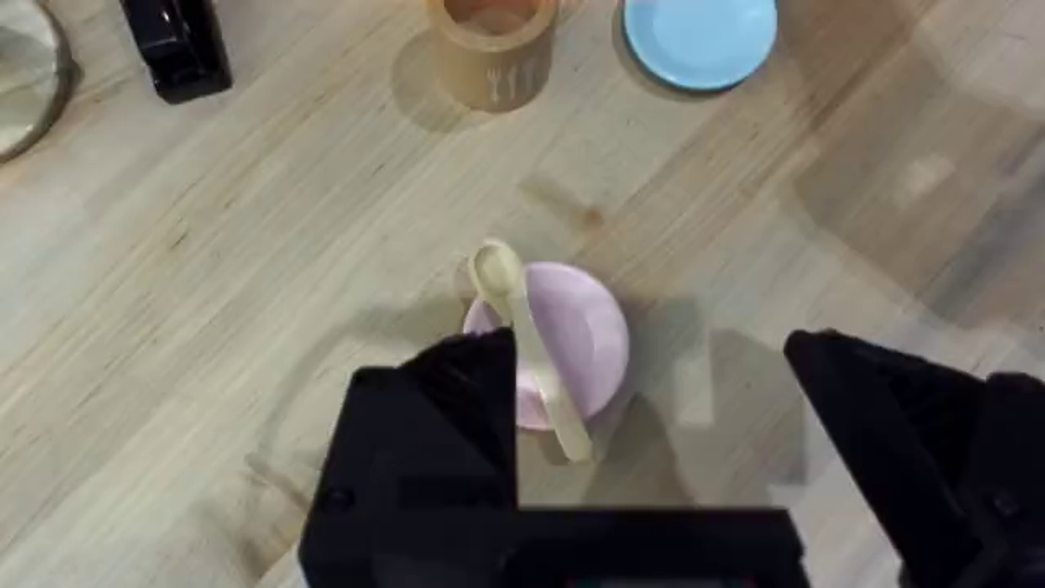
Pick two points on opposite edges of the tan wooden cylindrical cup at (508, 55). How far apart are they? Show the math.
Actual size: about 5.4 cm
Opposite edges: (435, 55), (551, 55)
Size in the image = 551 - 435 = 116 px
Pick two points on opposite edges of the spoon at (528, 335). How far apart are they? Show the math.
Actual size: about 10.9 cm
Opposite edges: (483, 246), (589, 456)
Size in the image = sqrt((589 - 483)^2 + (456 - 246)^2) = 235 px
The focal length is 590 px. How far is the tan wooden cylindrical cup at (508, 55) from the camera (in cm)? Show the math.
Depth = focal length * actual size / size in the image = 590 * 5.4 / 116 = 27.5 cm
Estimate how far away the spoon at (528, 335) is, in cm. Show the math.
Depth = focal length * actual size / size in the image = 590 * 10.9 / 235 = 27.4 cm
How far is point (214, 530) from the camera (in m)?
0.28
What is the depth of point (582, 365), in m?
0.29
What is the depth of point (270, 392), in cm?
28.5
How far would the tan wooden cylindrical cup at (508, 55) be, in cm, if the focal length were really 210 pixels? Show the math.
Depth = focal length * actual size / size in the image = 210 * 5.4 / 116 = 9.8 cm
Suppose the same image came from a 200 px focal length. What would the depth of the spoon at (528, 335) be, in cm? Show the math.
Depth = focal length * actual size / size in the image = 200 * 10.9 / 235 = 9.3 cm
